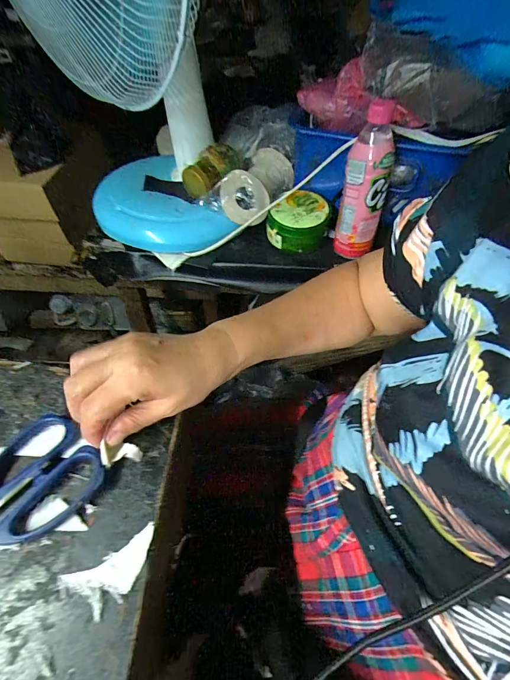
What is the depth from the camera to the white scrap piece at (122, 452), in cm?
25.2
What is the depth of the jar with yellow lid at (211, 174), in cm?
54.4
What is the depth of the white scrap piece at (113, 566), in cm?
21.1
